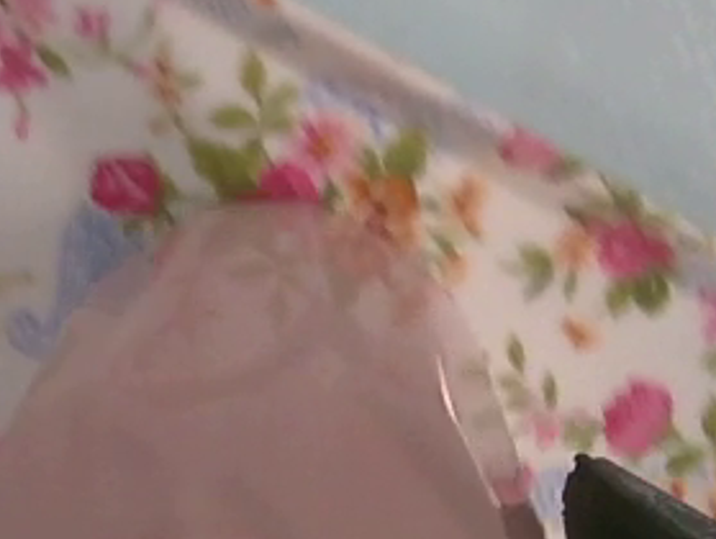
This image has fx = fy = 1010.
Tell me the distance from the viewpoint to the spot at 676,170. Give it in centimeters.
19.1
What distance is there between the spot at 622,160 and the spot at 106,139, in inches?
3.7
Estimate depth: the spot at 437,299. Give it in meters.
0.191
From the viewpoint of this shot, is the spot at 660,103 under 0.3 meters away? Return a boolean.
True
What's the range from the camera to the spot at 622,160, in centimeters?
19.0
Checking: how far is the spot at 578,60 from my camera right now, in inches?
7.3
